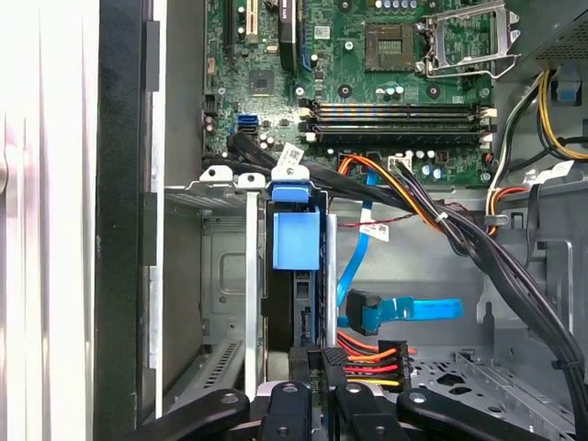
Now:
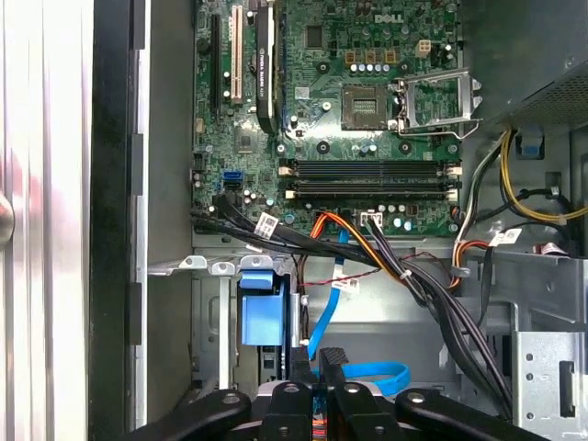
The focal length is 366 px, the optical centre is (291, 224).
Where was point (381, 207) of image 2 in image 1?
[409, 152]
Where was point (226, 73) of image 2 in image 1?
[241, 9]
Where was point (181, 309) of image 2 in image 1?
[191, 262]
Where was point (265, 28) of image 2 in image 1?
out of view
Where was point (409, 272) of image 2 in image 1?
[445, 214]
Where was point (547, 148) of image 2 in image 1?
[584, 94]
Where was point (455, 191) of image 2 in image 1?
[490, 133]
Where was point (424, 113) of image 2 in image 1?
[454, 54]
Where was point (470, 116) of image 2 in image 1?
[507, 52]
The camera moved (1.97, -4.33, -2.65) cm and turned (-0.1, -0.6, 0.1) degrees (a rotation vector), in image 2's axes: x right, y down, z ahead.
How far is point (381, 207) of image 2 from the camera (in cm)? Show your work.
In image 1: (409, 152)
Lens distortion: small
With the camera's turn undone = (409, 152) rotated by (0.1, 0.6, -0.1) degrees = (413, 151)
Shift in y = 151 - 207 = -56 px
Pixels from centre = 151 - 224 = -73 px
Depth = (focal length * move down - pixels from centre * move ahead) / shift = (366 * (-4.33) - (-73) * (-2.65)) / (-56) = (-1584.78 - 193.45) / (-56) = -1778.23 / (-56) = 31.8 cm
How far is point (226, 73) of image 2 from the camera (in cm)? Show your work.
In image 1: (241, 9)
Lens distortion: small
With the camera's turn undone = (241, 9) rotated by (0.1, 0.6, -0.1) degrees = (244, 9)
Shift in y = 9 - 73 = -64 px
Pixels from centre = 9 - 224 = -215 px
Depth = (focal length * move down - pixels from centre * move ahead) / shift = (366 * (-4.33) - (-215) * (-2.65)) / (-64) = (-1584.78 - 569.75) / (-64) = -2154.53 / (-64) = 33.7 cm
